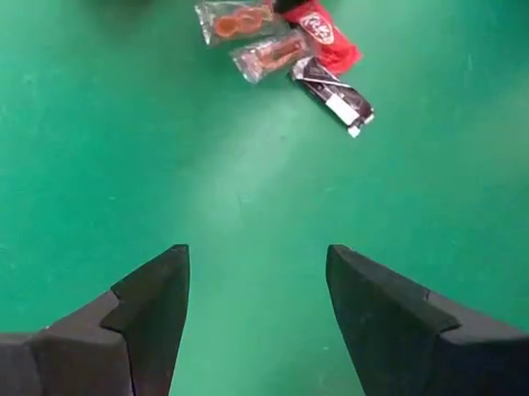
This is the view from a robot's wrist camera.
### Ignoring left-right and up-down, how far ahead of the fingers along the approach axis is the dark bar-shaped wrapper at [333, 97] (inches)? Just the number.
9.6

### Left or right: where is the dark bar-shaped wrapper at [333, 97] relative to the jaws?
right

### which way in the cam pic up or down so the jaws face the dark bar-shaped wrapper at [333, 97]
up

